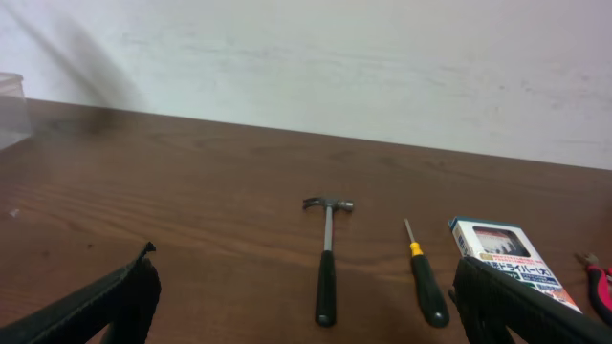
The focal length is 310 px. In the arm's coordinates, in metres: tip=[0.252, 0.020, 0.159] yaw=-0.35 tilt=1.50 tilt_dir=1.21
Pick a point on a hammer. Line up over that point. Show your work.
Hammer: at (332, 204)
Spot straight below the gripper: below the image
Offset right in the image ≈ 0.045 m
Offset up in the image ≈ 0.272 m
Image right, in the arm's axes = (cos(yaw), sin(yaw)) = (cos(-0.35), sin(-0.35)) = (0.939, -0.343)
Image up, in the arm's axes = (-sin(yaw), cos(yaw)) = (0.343, 0.939)
Move = offset right * image right + offset up * image up = 0.045 * (0.939, -0.343) + 0.272 * (0.343, 0.939) = (0.136, 0.240) m
Target = tip + move = (0.252, 0.020) + (0.136, 0.240) = (0.388, 0.260) m
Distance to move = sqrt(0.136^2 + 0.240^2) = 0.276 m
Lined up to begin with (within 0.02 m)? 0.276 >= 0.02, so no
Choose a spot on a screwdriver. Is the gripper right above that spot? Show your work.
Screwdriver: at (432, 302)
Spot straight below the gripper: below the image
Offset right in the image ≈ 0.126 m
Offset up in the image ≈ 0.124 m
Image right, in the arm's axes = (cos(yaw), sin(yaw)) = (cos(-0.35), sin(-0.35)) = (0.939, -0.343)
Image up, in the arm's axes = (-sin(yaw), cos(yaw)) = (0.343, 0.939)
Move = offset right * image right + offset up * image up = 0.126 * (0.939, -0.343) + 0.124 * (0.343, 0.939) = (0.161, 0.073) m
Target = tip + move = (0.252, 0.020) + (0.161, 0.073) = (0.413, 0.093) m
Distance to move = sqrt(0.161^2 + 0.073^2) = 0.177 m
Lined up (within 0.02 m)? 0.177 >= 0.02, so no
